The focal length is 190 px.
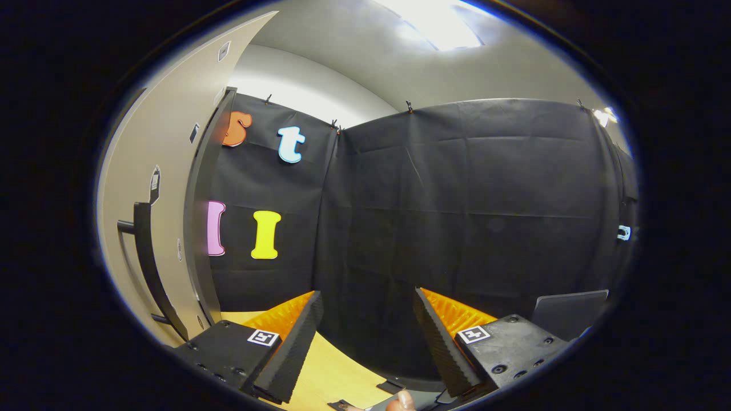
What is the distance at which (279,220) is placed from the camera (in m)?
0.943

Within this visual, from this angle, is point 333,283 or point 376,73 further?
point 376,73

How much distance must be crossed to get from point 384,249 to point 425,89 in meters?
2.246

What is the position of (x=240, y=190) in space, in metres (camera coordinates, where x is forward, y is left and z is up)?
(0.765, 0.641, 0.112)

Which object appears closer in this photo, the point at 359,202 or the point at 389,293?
the point at 389,293

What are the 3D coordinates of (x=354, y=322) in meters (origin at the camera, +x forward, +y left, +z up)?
(0.878, 0.070, -0.743)

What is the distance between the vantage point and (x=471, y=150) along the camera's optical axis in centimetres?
62.6

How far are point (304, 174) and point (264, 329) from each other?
42.44 inches

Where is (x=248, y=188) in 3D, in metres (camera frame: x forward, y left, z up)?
(0.798, 0.611, 0.124)

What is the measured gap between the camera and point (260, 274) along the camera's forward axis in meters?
0.846

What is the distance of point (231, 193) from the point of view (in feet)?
2.376

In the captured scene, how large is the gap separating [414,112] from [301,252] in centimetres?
112.5

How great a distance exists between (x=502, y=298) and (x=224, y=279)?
126.3 cm

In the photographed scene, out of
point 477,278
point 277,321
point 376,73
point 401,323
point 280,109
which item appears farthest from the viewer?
point 376,73

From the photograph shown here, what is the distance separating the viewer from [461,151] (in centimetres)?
65.3

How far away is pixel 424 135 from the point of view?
0.772 m

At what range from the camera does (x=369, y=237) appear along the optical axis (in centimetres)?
89.5

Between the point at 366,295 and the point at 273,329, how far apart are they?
889mm

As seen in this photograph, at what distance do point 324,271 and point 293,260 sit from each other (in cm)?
21.3

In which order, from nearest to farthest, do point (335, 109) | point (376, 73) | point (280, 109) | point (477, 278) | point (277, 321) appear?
point (277, 321) < point (477, 278) < point (280, 109) < point (335, 109) < point (376, 73)

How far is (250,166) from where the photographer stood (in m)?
0.793

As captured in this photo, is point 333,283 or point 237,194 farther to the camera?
point 333,283

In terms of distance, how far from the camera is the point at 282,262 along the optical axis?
3.132 feet
